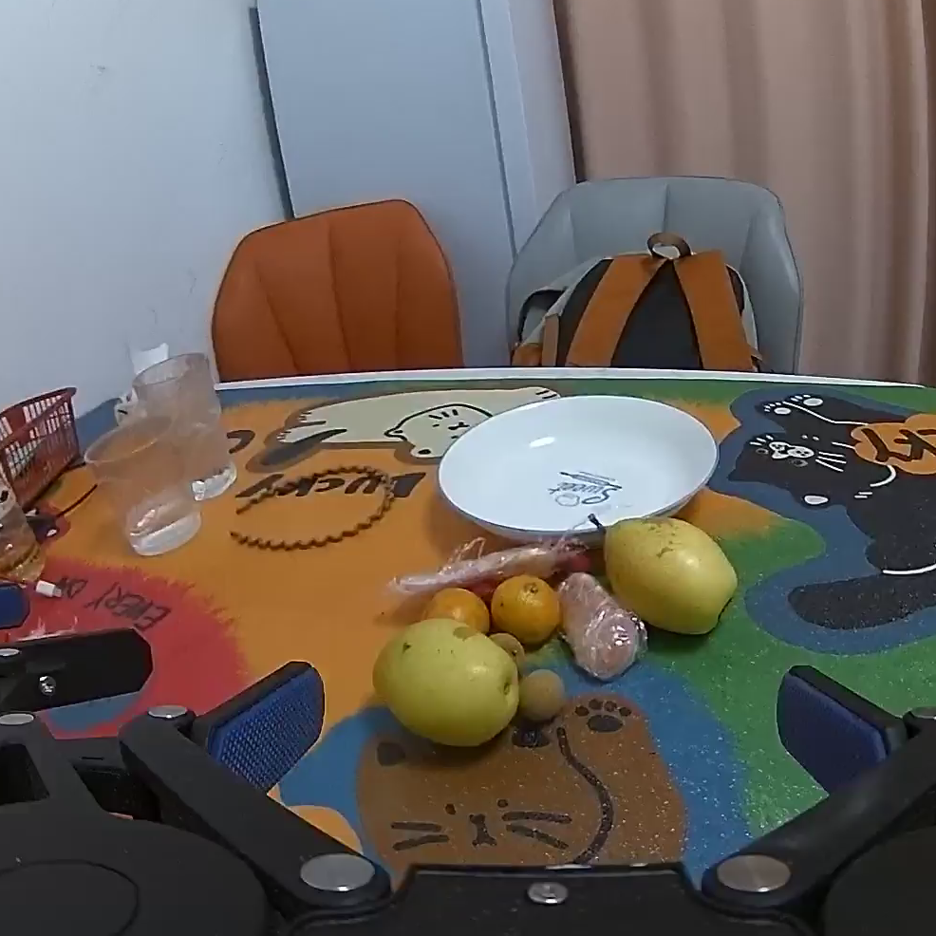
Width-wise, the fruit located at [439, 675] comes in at 71 mm.
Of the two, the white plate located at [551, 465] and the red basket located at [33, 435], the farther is the red basket.
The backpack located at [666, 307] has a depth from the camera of 972 mm.
